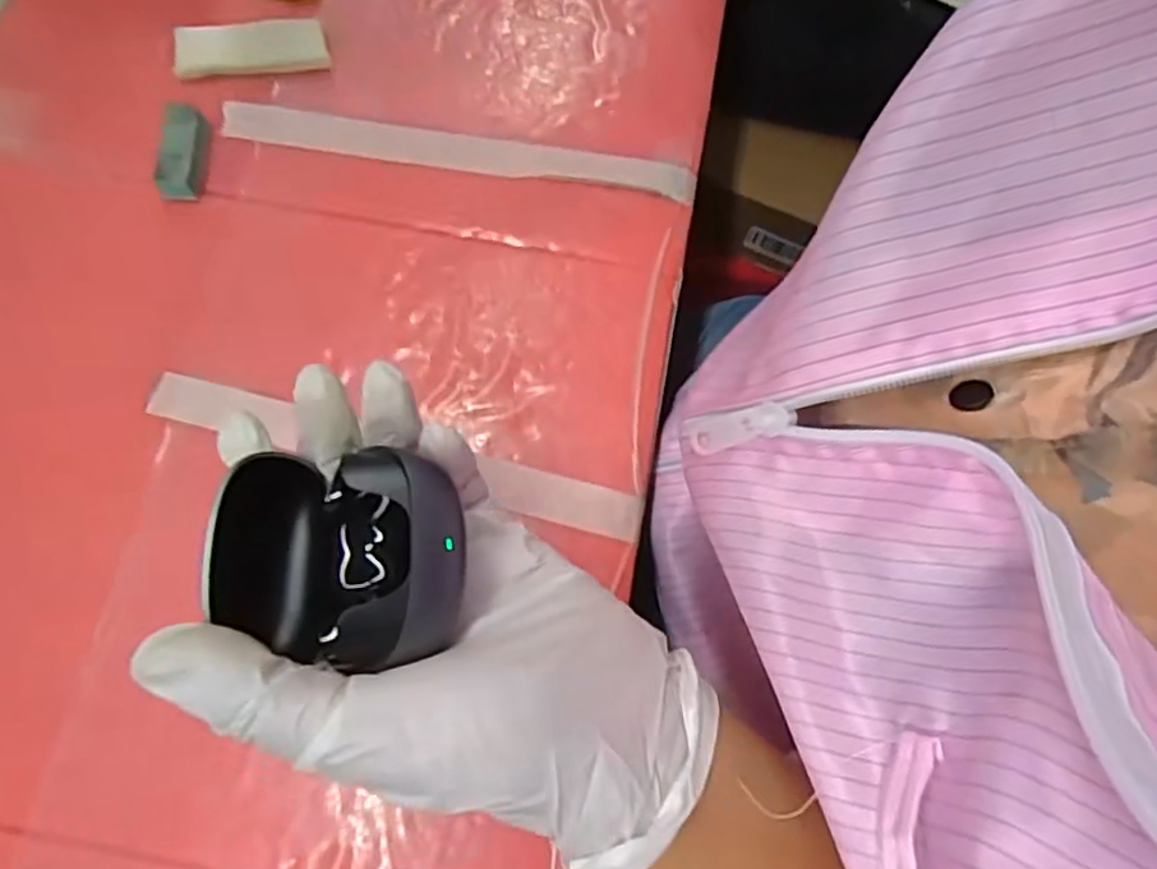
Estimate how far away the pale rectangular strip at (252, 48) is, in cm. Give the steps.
Opposite edges: (173, 53), (327, 44)
True size ≈ 7.3 cm
Size in the image = √((327 − 173)² + (53 − 44)²) = 154 px
Focal length ≈ 750 px
Distance = focal length × true size ÷ size in the image = 750 × 7.3 ÷ 154 = 35.6 cm
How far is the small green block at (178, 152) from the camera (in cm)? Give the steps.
Opposite edges: (188, 104), (174, 201)
True size ≈ 4.4 cm
Size in the image = √((188 − 174)² + (201 − 104)²) = 98 px
Distance = focal length × true size ÷ size in the image = 750 × 4.4 ÷ 98 = 33.7 cm
